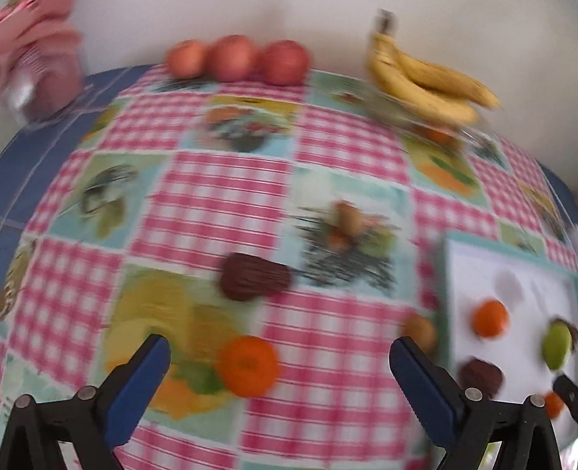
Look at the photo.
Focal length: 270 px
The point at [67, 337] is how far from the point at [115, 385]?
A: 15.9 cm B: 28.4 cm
A
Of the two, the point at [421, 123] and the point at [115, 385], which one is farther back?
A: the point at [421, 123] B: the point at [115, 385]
A
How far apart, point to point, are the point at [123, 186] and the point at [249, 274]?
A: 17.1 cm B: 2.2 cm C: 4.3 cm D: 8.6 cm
A
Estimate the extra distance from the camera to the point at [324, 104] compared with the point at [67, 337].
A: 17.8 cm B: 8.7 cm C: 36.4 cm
A
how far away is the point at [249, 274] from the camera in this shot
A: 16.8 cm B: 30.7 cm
A
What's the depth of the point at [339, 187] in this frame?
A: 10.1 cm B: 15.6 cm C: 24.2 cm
C
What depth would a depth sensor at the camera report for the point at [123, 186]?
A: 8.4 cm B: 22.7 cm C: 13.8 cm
B
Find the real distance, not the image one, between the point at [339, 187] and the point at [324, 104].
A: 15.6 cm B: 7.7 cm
A
